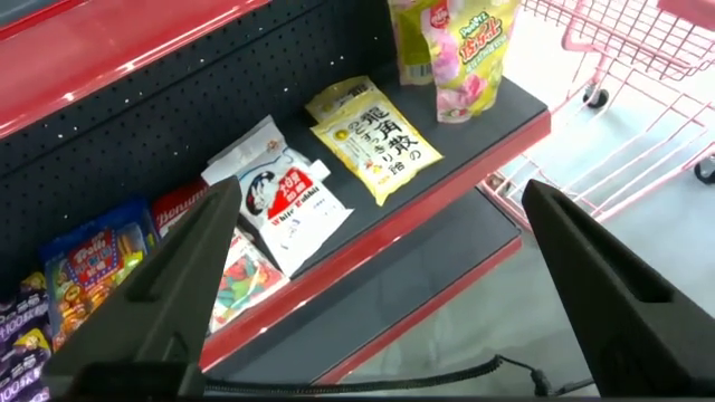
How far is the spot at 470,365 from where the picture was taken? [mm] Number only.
910
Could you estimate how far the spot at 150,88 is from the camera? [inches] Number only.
20.9
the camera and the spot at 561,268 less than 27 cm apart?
yep
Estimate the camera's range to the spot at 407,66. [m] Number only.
0.656
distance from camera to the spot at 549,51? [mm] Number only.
1315
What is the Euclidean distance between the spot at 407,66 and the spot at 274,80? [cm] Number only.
23.4
